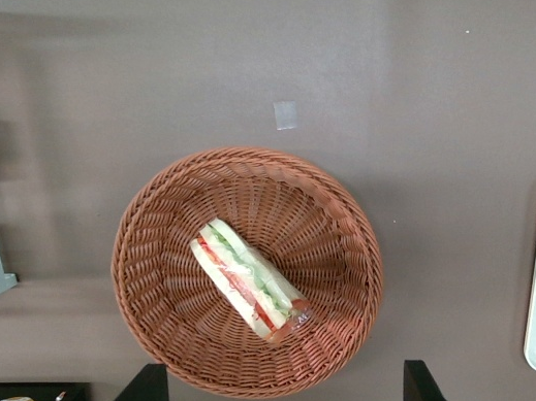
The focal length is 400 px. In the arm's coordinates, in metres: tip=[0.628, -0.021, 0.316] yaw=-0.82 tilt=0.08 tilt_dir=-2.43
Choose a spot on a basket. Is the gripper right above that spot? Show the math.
Basket: at (332, 216)
Spot straight below the gripper: (301, 202)
Error right in the image ≈ 0.034 m
Error up in the image ≈ -0.015 m
Image right, in the arm's axes = (cos(yaw), sin(yaw)) = (cos(-0.82), sin(-0.82)) = (0.682, -0.731)
Image up, in the arm's axes = (-sin(yaw), cos(yaw)) = (0.731, 0.682)
Move = error right · image right + error up · image up = 0.034 · (0.682, -0.731) + (-0.015) · (0.731, 0.682) = (0.012, -0.035) m
Goal = tip + move = (0.628, -0.021) + (0.012, -0.035) = (0.640, -0.056) m
Distance to move = √(0.012² + (-0.035)²) = 0.037 m
Lined up (within 0.02 m)? 0.037 ≥ 0.02, so no
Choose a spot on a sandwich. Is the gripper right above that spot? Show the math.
Sandwich: at (250, 279)
Spot straight below the gripper: (301, 202)
Error right in the image ≈ -0.050 m
Error up in the image ≈ -0.062 m
Image right, in the arm's axes = (cos(yaw), sin(yaw)) = (cos(-0.82), sin(-0.82)) = (0.682, -0.731)
Image up, in the arm's axes = (-sin(yaw), cos(yaw)) = (0.731, 0.682)
Move = error right · image right + error up · image up = -0.050 · (0.682, -0.731) + (-0.062) · (0.731, 0.682) = (-0.079, -0.006) m
Goal = tip + move = (0.628, -0.021) + (-0.079, -0.006) = (0.549, -0.027) m
Distance to move = √((-0.079)² + (-0.006)²) = 0.079 m
Lined up (within 0.02 m)? 0.079 ≥ 0.02, so no
